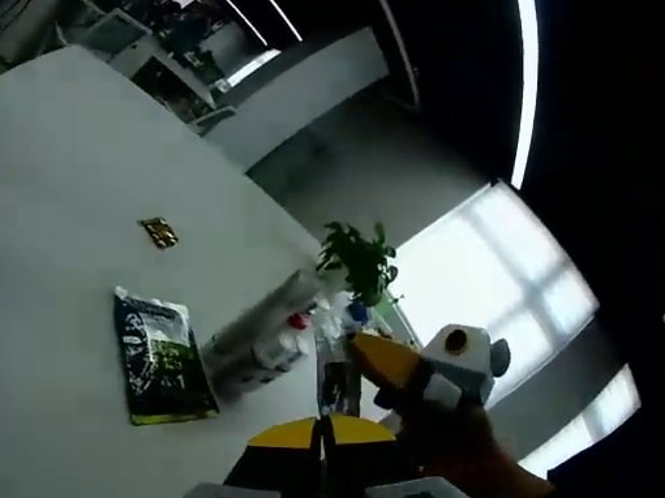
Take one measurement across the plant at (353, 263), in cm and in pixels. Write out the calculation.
Physical span ≈ 30.6 cm
Edge pixels: (320, 263), (390, 265)
Apparent span = √((390 - 320)² + (265 - 263)²) = 70 px
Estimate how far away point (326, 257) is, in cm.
115.5
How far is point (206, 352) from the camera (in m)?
0.34
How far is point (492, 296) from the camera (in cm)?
217.8
